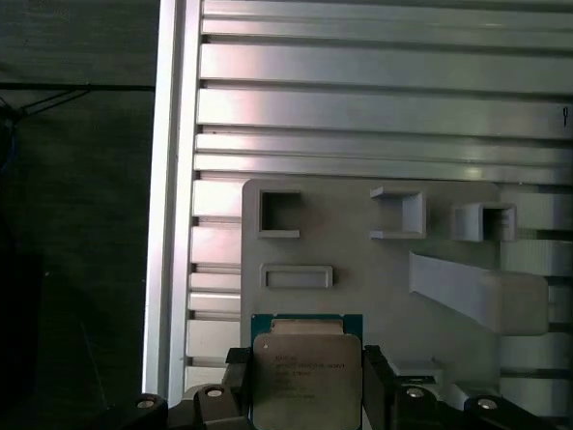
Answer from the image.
In the comparison between the spot at (x=306, y=177) and the spot at (x=82, y=385), the closer to the camera is the spot at (x=306, y=177).
The distance separating the spot at (x=82, y=385) and the spot at (x=420, y=46) is roughly 130 cm.
The distance between the lens and the spot at (x=515, y=272) is 19 cm.
